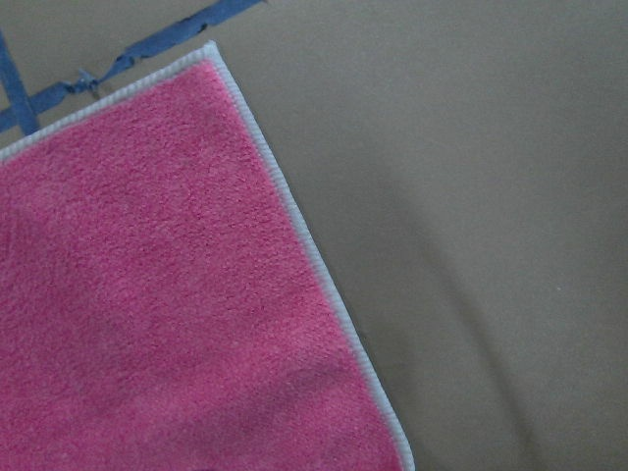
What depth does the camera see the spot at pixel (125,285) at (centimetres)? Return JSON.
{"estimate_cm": 21.3}
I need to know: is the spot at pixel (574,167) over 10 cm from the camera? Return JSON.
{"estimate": true}
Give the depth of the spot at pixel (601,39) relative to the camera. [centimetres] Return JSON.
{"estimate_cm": 20.6}
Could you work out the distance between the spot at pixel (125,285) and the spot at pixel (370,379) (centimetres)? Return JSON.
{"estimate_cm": 12.2}
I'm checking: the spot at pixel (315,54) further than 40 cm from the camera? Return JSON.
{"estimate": false}
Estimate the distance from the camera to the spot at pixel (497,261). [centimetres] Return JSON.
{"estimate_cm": 20.5}
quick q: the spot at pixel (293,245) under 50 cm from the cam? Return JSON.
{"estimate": true}
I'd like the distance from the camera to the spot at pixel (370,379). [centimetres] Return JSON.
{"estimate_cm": 20.6}
